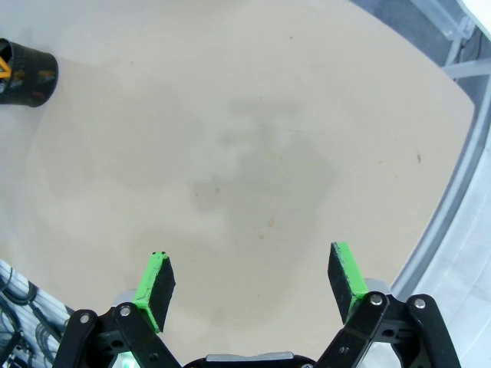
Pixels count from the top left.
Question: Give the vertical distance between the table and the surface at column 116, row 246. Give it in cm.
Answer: 0.0 cm

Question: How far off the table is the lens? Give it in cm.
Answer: 33.1 cm

